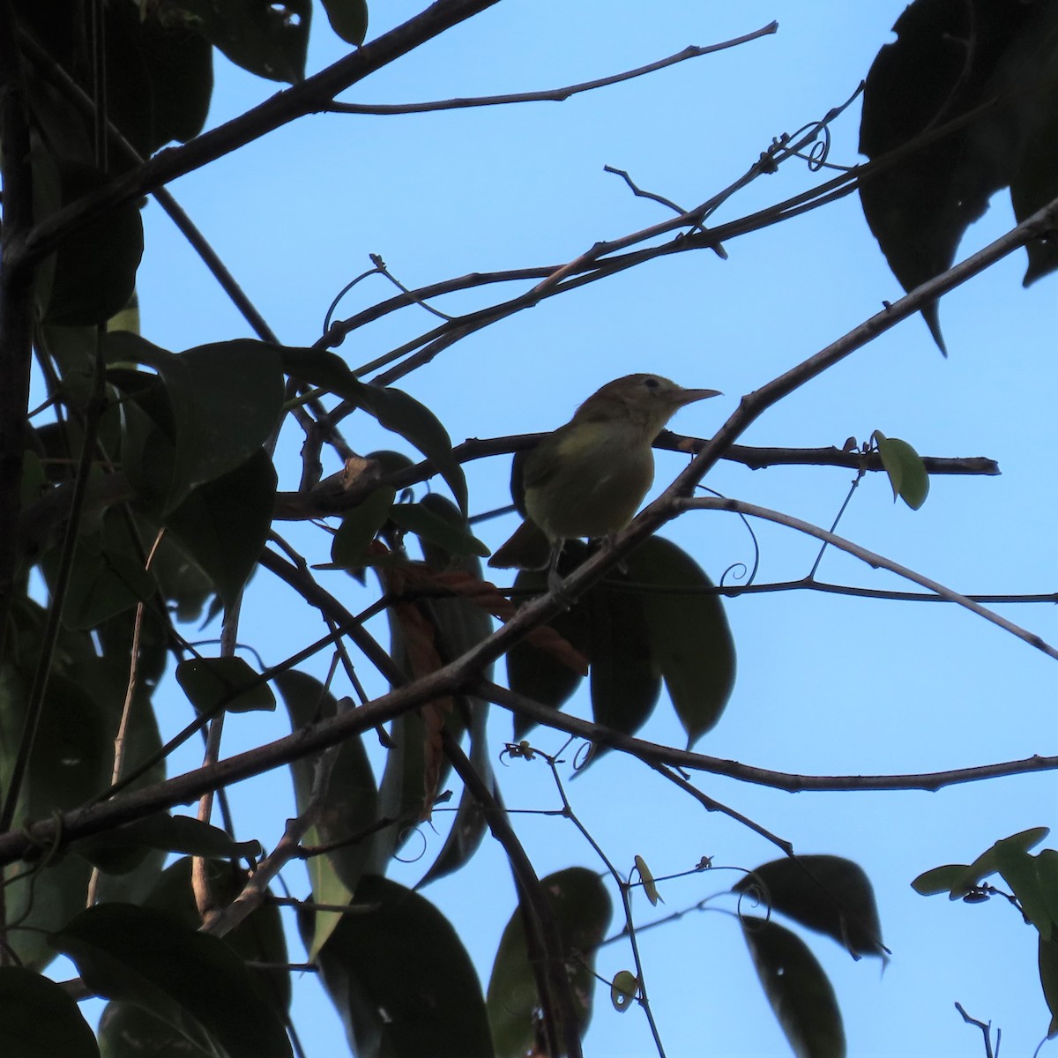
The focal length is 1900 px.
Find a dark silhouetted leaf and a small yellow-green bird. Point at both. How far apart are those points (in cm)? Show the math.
Dark silhouetted leaf: pixel (453, 644), depth ≈ 63.6 cm
Small yellow-green bird: pixel (592, 470), depth ≈ 76.2 cm
Offset in the image plane ≈ 8.0 cm
Depth offset = 76.2 - 63.6 = 12.6 cm
Straight-line distance = √(offset in the image plane² + depth offset²) = √(8.0² + 12.6²) = 14.9 cm
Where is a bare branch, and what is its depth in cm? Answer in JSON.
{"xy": [550, 92], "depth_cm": 59.1}
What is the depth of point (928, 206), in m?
0.633
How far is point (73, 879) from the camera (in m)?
0.599
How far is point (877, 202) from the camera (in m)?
0.633
